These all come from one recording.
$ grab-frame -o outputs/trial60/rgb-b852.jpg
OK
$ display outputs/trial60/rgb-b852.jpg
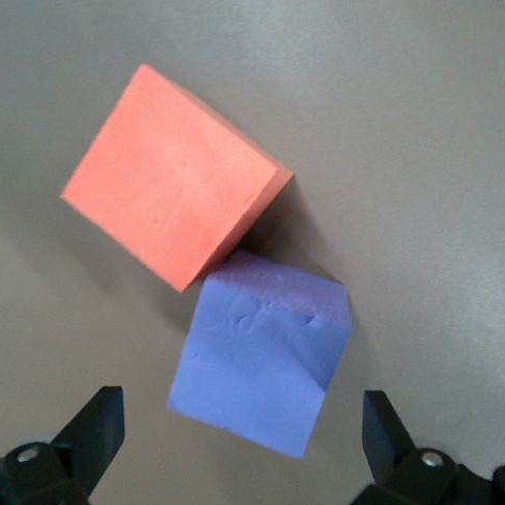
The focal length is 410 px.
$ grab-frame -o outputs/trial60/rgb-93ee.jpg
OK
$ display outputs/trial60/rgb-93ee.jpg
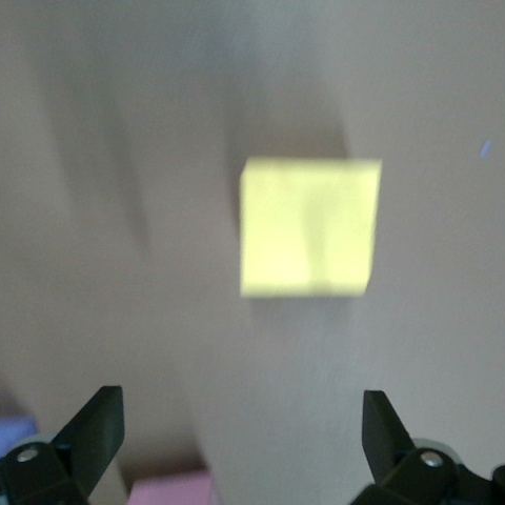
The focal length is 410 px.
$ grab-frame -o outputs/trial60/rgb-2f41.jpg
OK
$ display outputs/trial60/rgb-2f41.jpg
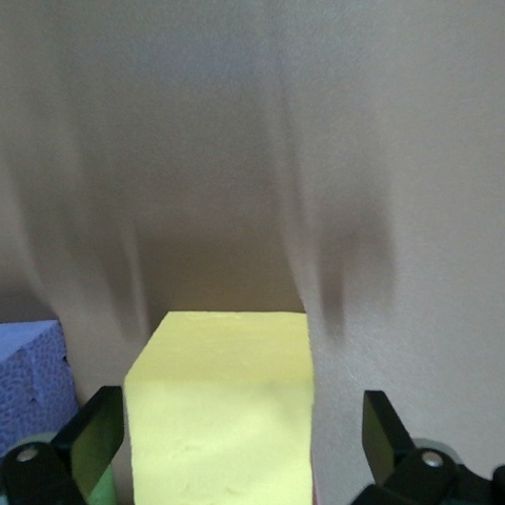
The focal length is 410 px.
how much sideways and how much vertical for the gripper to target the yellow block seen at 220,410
5 mm left / 18 mm up

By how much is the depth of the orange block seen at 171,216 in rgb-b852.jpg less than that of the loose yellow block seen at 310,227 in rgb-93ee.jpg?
39 mm

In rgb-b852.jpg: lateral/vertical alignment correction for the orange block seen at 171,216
26 mm left / 78 mm up

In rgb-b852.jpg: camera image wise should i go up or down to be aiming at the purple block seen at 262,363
Up

